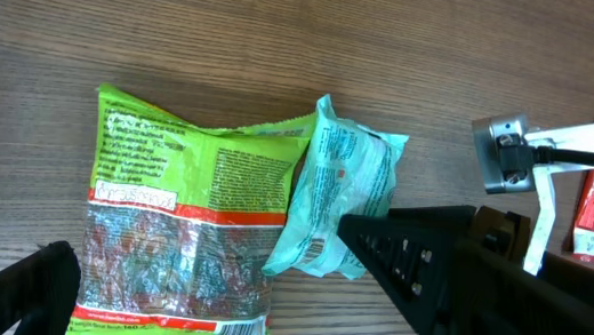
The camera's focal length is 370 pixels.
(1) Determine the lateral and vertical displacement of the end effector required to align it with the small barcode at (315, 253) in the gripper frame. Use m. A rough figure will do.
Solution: 0.03 meters to the right, 0.11 meters down.
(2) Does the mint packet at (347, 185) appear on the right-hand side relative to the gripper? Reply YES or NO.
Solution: YES.
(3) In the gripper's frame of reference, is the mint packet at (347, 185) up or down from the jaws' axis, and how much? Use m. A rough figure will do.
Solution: 0.07 meters down.
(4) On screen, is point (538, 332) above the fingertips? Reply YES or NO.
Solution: NO.
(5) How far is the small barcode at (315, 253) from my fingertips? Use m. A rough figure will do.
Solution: 0.16 meters.
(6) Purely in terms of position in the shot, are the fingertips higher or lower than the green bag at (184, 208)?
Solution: Lower.
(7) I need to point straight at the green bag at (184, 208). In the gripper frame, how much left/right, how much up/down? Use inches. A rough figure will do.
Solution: 2 inches to the left, 3 inches down.
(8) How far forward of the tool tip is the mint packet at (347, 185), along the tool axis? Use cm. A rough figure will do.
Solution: 14 centimeters.
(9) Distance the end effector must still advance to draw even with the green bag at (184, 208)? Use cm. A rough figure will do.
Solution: 11 centimeters.
